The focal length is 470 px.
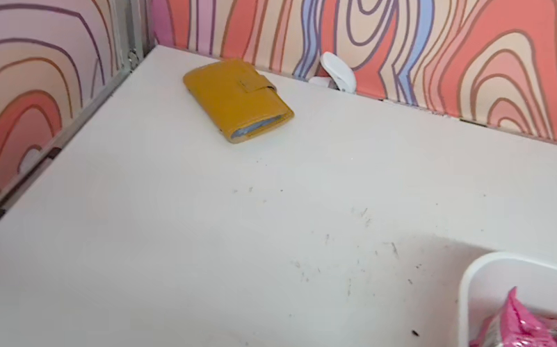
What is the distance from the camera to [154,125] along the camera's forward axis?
1.579 ft

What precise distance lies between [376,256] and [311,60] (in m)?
0.273

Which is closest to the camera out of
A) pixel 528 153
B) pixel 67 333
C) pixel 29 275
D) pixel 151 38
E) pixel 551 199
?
pixel 67 333

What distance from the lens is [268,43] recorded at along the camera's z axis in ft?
1.894

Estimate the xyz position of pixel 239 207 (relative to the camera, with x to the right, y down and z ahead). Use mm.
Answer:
(-31, 27, 416)

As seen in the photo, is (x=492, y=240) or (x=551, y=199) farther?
(x=551, y=199)

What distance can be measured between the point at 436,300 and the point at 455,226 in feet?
0.272

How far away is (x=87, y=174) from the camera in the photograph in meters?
0.429

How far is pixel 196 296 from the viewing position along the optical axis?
35.4cm

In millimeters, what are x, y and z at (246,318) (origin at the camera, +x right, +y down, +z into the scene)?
(-20, 96, 345)

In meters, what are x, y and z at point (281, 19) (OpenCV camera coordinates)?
(0.007, -0.175, 0.555)

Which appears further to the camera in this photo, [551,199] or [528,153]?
[528,153]

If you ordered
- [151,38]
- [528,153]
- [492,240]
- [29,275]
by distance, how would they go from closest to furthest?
[29,275] < [492,240] < [528,153] < [151,38]

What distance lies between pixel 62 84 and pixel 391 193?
34.5 centimetres

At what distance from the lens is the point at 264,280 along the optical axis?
0.368 meters

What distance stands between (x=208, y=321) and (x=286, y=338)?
5.6 centimetres

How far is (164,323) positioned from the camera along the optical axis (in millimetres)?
339

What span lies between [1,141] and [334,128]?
30.9 centimetres

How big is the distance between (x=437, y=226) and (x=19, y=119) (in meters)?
0.389

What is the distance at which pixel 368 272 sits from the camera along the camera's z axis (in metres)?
0.378

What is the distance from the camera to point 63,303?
345mm

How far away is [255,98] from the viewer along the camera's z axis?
0.490m
